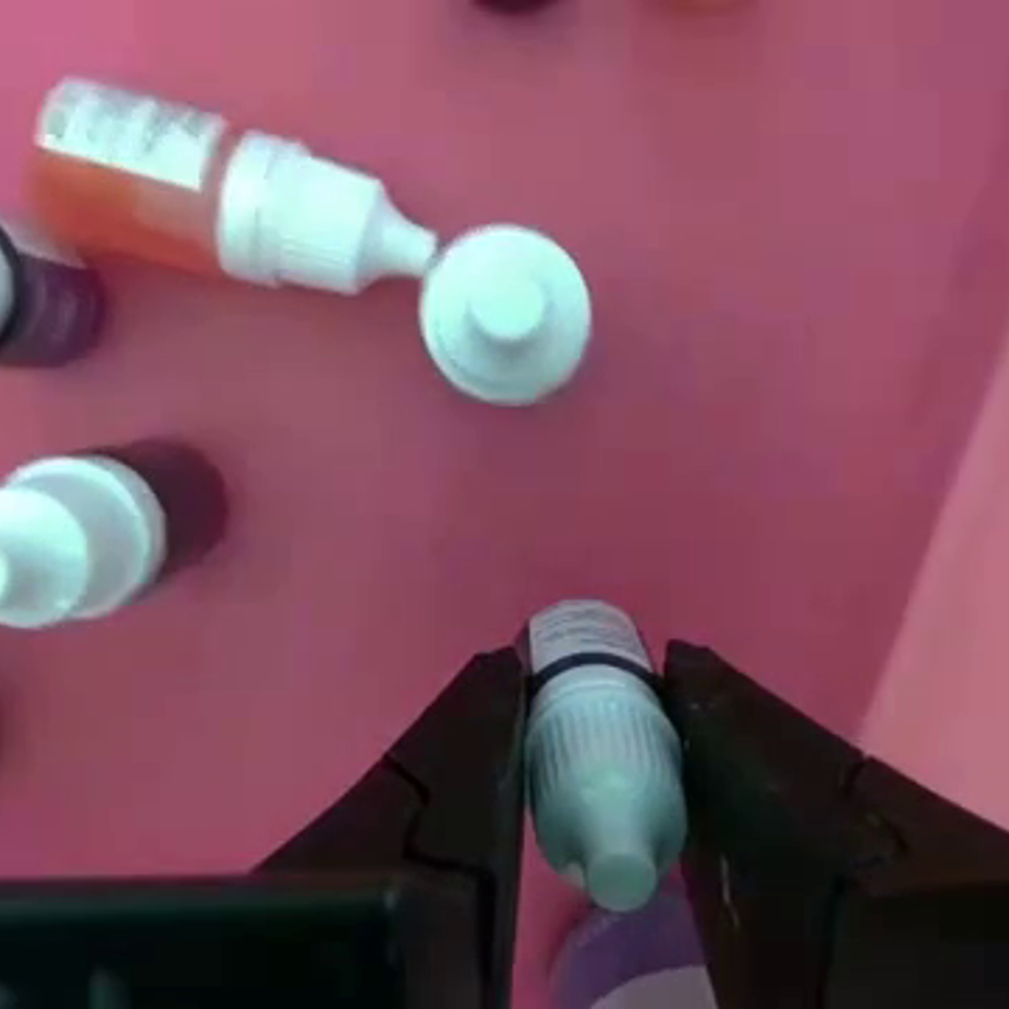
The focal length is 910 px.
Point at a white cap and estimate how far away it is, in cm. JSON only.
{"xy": [505, 295], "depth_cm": 10.3}
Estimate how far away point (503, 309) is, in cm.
10.3
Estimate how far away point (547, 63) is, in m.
0.12
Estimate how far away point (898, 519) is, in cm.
13.2
